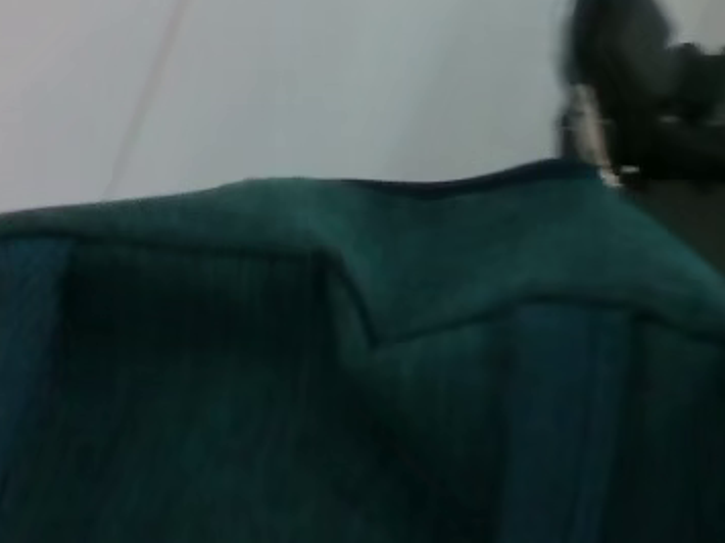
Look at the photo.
A string stretched from the point at <333, 103> to the point at <472, 27> would measure 18.6 centimeters.
The point at <286, 52> and the point at <276, 99> sit about 2.9 centimeters from each other.
The point at <286, 52> sits deeper in the scene than the point at <119, 80>, by 12.0 centimeters.
